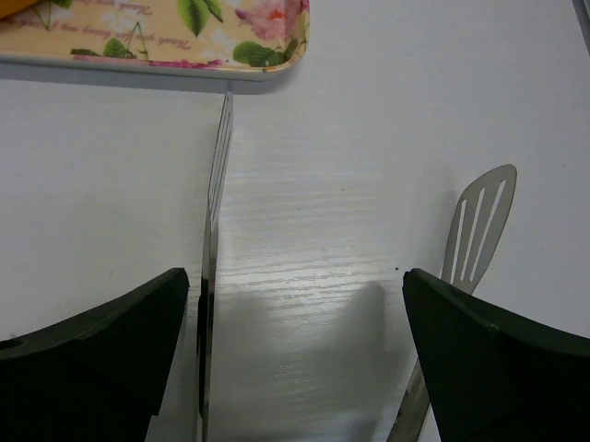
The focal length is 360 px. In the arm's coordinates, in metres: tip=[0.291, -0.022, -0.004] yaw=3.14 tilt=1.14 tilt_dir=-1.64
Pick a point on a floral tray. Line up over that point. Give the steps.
Floral tray: at (226, 39)
Spot straight below the gripper: (291, 281)
Error right in the picture ≈ -0.033 m
Error up in the picture ≈ 0.121 m
Picture right, in the arm's axes = (cos(yaw), sin(yaw)) = (cos(3.14), sin(3.14)) = (-1.000, 0.002)
Picture up, in the arm's axes = (-sin(yaw), cos(yaw)) = (-0.002, -1.000)
Move = error right · picture right + error up · picture up = -0.033 · (-1.000, 0.002) + 0.121 · (-0.002, -1.000) = (0.033, -0.121) m
Target = tip + move = (0.291, -0.022) + (0.033, -0.121) = (0.324, -0.143) m
Length of the move = √(0.033² + (-0.121)²) = 0.125 m
Lined up before moving (within 0.02 m)? 0.125 ≥ 0.02, so no
